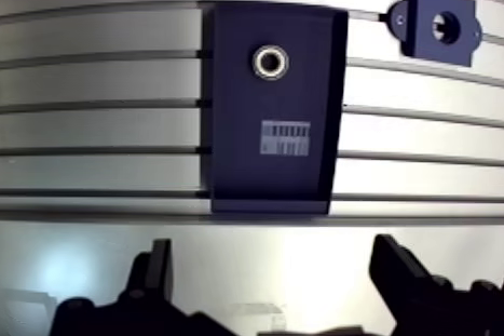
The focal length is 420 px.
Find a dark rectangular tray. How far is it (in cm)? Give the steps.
Location: (274, 165)
Opposite edges: (202, 106), (341, 111)
Apparent size = √((341 - 202)² + (111 - 106)²) = 139 px
True size ≈ 14.0 cm
Distance = focal length · true size / apparent size = 420 · 14.0 / 139 = 42.3 cm
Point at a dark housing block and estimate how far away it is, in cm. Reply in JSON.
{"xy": [437, 27], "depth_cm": 36.3}
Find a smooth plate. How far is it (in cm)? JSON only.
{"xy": [209, 252], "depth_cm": 46.8}
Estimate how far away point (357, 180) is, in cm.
43.8
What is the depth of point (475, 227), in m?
0.445
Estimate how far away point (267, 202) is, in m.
0.429
